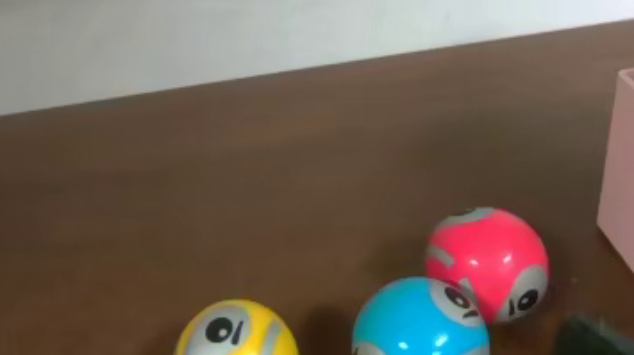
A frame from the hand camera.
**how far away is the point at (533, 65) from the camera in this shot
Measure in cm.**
55.5 centimetres from the camera.

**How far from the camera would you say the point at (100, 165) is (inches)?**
The camera is 19.9 inches from the point at (100, 165).

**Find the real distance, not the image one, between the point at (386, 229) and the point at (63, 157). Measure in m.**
Around 0.324 metres.

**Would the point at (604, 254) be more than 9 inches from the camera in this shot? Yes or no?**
yes

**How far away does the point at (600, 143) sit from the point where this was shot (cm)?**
43.1 centimetres.

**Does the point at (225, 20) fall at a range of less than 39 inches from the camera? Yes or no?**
yes

